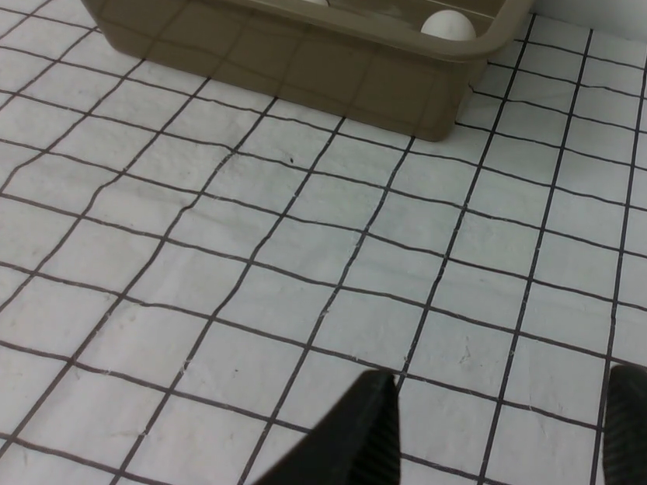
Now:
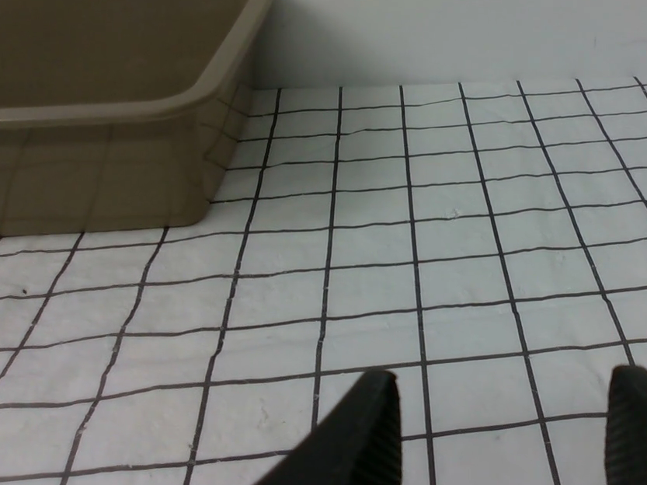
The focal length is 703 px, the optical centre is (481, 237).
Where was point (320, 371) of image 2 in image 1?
[519, 330]
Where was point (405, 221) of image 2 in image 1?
[621, 204]
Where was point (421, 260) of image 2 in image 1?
[626, 251]
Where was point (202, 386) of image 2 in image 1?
[422, 307]
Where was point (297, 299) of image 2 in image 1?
[510, 251]
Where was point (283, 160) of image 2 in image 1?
[523, 97]
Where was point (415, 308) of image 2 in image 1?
[611, 299]
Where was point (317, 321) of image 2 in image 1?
[524, 279]
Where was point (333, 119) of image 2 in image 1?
[577, 64]
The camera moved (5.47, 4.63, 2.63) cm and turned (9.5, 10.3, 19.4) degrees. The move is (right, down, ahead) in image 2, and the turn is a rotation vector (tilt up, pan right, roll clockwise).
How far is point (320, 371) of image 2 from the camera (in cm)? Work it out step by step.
Match in image 1: (519, 330)
Lens distortion: small
Without the rotation = (519, 330) rotated by (-9.5, -10.3, -19.4) degrees = (444, 454)
Shift in x = 444 - 320 = 124 px
Pixels from centre = 444 - 481 = -37 px
Depth = (focal length * move right - pixels from centre * move ahead) / shift = (703 * 5.47 - (-37) * 2.63) / 124 = (3845.41 - (-97.31)) / 124 = 3942.72 / 124 = 31.8 cm
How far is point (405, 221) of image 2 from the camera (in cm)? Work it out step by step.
Match in image 1: (621, 204)
Lens distortion: small
Without the rotation = (621, 204) rotated by (-9.5, -10.3, -19.4) degrees = (496, 296)
Shift in x = 496 - 405 = 91 px
Pixels from centre = 496 - 481 = 15 px
Depth = (focal length * move right - pixels from centre * move ahead) / shift = (703 * 5.47 - 15 * 2.63) / 91 = (3845.41 - 39.45) / 91 = 3805.96 / 91 = 41.8 cm
